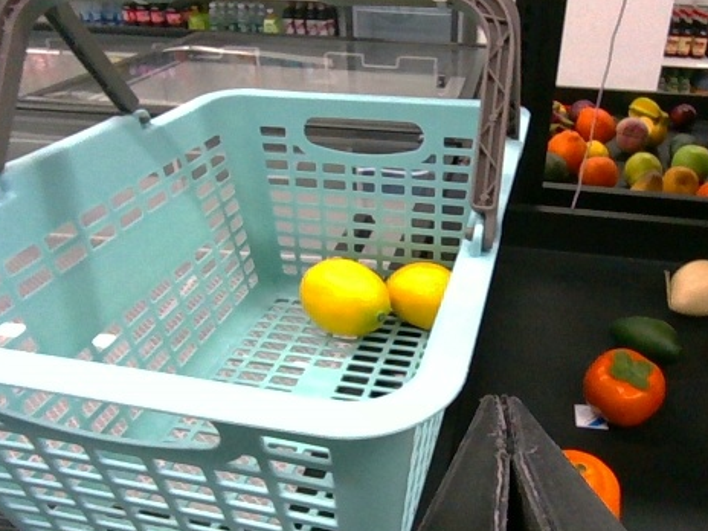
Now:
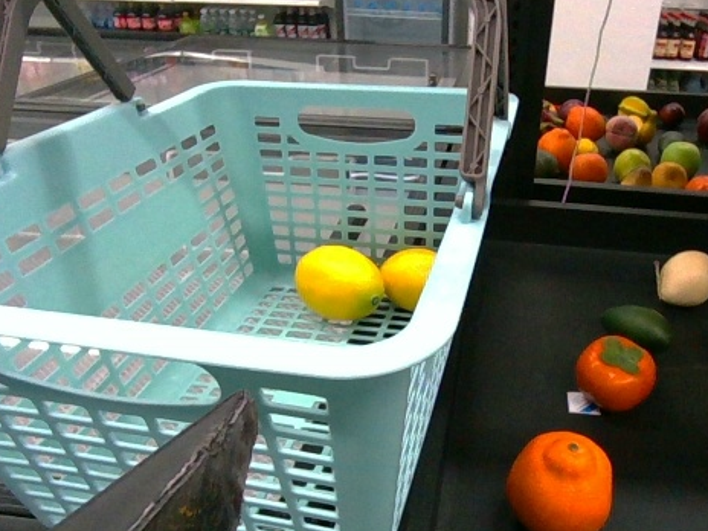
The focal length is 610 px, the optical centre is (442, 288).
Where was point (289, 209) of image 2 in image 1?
[294, 220]
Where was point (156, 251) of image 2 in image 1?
[159, 266]
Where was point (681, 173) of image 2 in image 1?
[692, 177]
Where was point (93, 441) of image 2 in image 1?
[90, 477]
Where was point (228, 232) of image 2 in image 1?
[232, 243]
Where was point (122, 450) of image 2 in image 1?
[120, 487]
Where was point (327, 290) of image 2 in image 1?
[332, 306]
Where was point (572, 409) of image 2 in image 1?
[580, 423]
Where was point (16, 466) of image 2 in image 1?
[12, 496]
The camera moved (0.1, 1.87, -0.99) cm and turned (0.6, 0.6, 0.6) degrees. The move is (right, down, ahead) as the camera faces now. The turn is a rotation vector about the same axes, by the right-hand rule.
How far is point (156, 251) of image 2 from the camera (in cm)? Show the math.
In image 1: (159, 266)
Lens distortion: small
Without the rotation = (159, 266) rotated by (-0.6, -0.6, -0.6) degrees = (151, 275)
Parallax in y = 275 - 251 = 24 px
Pixels from centre = 275 - 288 = -13 px
Depth = (focal length × move down - pixels from centre × move ahead) / parallax = (610 × 1.87 - (-13) × (-0.99)) / 24 = (1140.7 - 12.87) / 24 = 1127.83 / 24 = 47.0 cm
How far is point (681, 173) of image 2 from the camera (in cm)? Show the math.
In image 1: (692, 177)
Lens distortion: small
Without the rotation = (692, 177) rotated by (-0.6, -0.6, -0.6) degrees = (683, 181)
Parallax in y = 181 - 173 = 8 px, too small to triangulate
Depth ≈ 119.6 cm
